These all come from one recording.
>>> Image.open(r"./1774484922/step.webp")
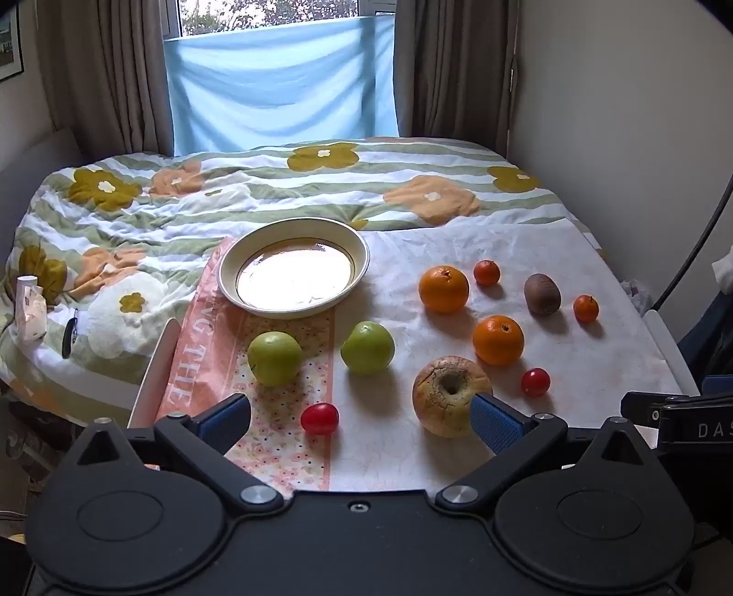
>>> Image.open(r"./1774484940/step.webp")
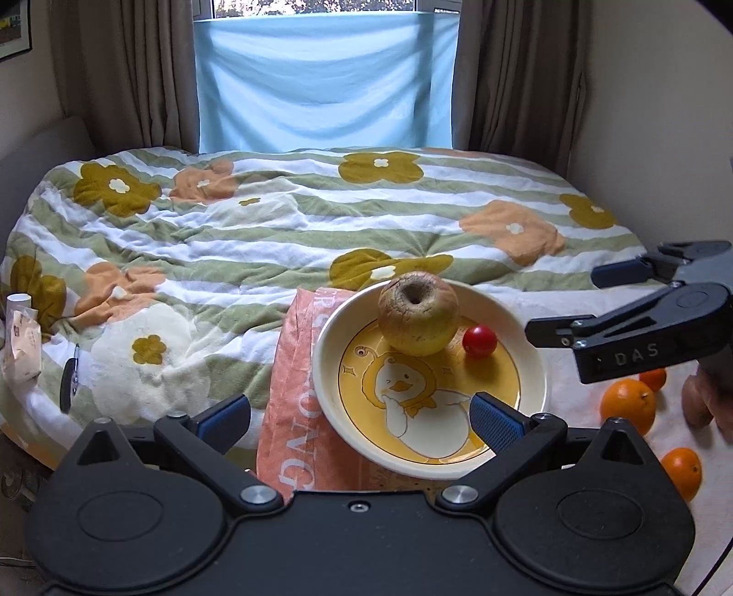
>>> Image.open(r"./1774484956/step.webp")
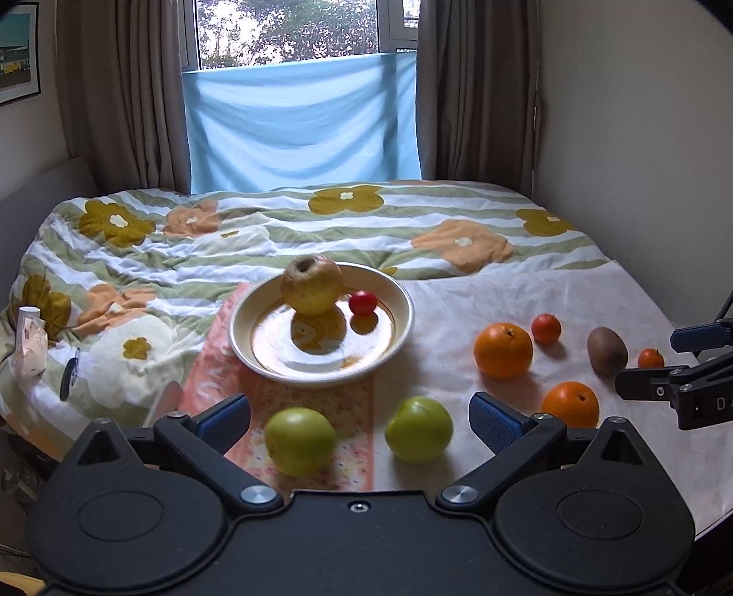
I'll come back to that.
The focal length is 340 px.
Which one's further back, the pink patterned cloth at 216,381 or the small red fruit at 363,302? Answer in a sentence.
My answer is the small red fruit.

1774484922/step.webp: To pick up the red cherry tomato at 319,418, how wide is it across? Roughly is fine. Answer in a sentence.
My estimate is 4 cm.

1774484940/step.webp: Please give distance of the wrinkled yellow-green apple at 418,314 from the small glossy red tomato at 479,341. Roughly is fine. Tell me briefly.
Roughly 7 cm.

